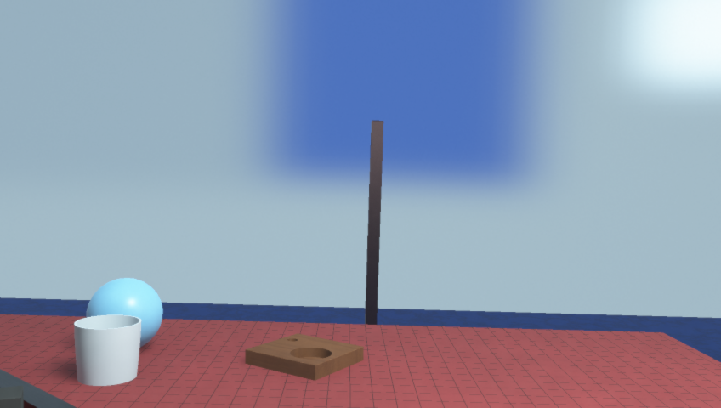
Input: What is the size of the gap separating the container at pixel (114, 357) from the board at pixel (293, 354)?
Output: 0.090 meters.
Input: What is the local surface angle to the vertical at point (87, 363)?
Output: 4 deg.
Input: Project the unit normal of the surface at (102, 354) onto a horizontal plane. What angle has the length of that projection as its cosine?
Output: 4 deg.
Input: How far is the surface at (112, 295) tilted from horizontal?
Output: 48 deg.
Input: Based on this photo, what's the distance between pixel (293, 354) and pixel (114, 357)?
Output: 0.151 meters.
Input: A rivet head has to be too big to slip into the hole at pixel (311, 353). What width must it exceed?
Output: 0.037 meters.
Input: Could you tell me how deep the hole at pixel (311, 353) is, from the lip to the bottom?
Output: 0.009 meters.
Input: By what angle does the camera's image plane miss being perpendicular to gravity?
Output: 87 deg.
